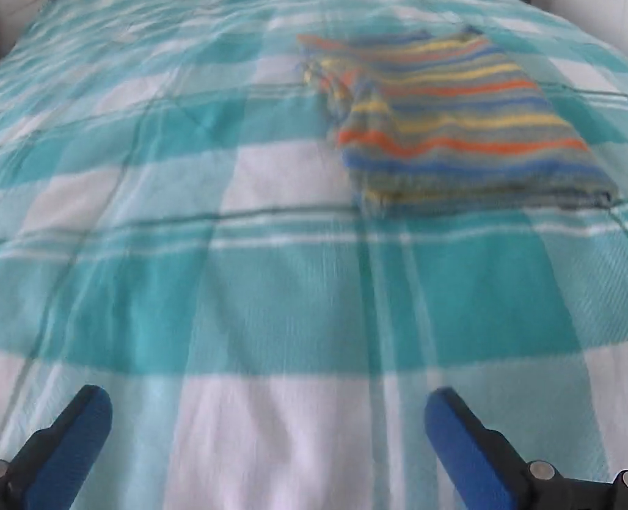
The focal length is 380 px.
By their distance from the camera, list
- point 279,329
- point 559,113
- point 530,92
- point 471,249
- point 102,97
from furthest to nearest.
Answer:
point 102,97
point 559,113
point 530,92
point 471,249
point 279,329

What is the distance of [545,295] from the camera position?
0.503ft

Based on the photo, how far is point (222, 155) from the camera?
0.818ft

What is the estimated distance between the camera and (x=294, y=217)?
0.20m

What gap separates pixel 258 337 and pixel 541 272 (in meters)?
0.14

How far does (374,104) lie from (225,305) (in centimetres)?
14.3

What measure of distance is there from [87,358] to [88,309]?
1.23 inches

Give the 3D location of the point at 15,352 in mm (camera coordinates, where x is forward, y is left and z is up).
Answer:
(155, 163, -52)

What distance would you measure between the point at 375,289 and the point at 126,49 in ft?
2.01

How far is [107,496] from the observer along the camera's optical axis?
0.11 m

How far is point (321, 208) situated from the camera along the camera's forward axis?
0.659 ft

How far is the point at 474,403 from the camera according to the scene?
0.12 metres

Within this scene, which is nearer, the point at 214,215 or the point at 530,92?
the point at 214,215

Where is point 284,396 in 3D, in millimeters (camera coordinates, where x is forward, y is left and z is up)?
(133, 10, -53)

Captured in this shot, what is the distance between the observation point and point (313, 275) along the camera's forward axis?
6.77 inches

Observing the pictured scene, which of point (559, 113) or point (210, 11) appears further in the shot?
point (210, 11)

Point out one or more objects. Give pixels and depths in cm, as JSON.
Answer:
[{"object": "bed cover", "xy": [209, 303], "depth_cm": 16.7}, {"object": "striped clothes", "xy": [453, 121], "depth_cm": 21.9}]

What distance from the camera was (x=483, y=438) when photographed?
0.265 feet
